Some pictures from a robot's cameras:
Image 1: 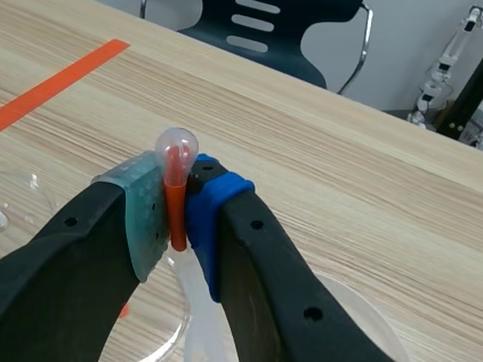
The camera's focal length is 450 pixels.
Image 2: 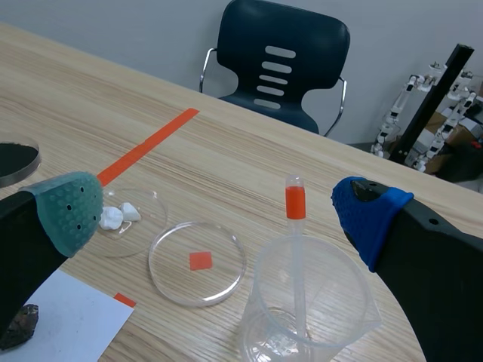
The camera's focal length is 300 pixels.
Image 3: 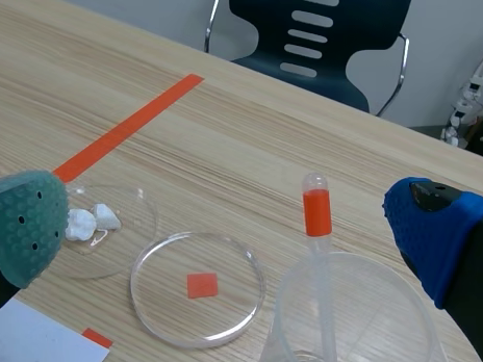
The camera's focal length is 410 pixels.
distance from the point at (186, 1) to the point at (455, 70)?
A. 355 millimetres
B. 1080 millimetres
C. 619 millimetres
B

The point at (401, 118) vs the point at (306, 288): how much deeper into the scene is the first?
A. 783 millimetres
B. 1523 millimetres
B

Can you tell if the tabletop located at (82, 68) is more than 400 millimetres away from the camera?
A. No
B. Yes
B

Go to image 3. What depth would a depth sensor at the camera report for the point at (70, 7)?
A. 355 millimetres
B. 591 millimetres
B

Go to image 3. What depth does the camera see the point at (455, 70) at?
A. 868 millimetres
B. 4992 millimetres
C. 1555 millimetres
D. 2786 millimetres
C

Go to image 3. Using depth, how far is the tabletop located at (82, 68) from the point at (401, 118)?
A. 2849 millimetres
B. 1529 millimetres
B

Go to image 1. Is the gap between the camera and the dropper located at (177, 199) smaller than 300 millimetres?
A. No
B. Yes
B

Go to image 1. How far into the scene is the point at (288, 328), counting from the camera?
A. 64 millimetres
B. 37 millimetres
A

